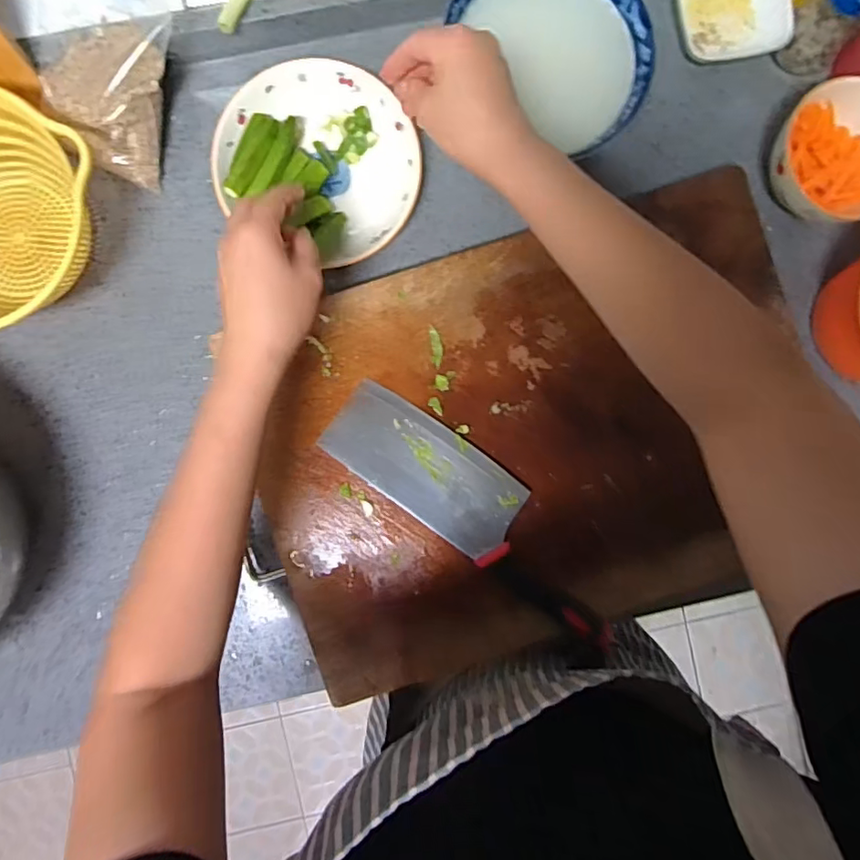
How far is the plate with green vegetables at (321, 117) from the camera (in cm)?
49.9
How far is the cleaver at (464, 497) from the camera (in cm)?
50.3
